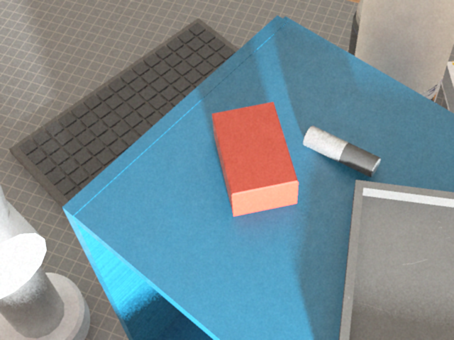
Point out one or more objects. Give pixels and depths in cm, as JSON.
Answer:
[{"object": "box", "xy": [255, 159], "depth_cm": 43.5}]

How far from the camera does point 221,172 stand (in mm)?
463

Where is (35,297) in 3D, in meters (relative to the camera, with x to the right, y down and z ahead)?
(-0.170, 0.113, 0.619)

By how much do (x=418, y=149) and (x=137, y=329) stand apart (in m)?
0.319

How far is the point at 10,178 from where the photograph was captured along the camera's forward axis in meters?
0.823

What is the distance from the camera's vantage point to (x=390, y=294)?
1.341 feet

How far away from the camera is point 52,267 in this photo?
75.8cm

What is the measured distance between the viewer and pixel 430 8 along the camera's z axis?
1.927ft

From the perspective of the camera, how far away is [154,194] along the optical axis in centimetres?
45.7

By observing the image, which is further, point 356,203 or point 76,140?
point 76,140

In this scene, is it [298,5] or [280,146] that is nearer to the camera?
[280,146]

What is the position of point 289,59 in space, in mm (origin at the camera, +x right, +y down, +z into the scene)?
(45, -81, 513)

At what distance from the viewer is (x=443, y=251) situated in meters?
0.422

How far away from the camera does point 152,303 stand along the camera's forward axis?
2.098ft

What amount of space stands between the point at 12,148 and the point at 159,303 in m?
0.300

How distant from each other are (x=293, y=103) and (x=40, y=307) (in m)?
0.311

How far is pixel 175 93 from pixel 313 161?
1.382 feet
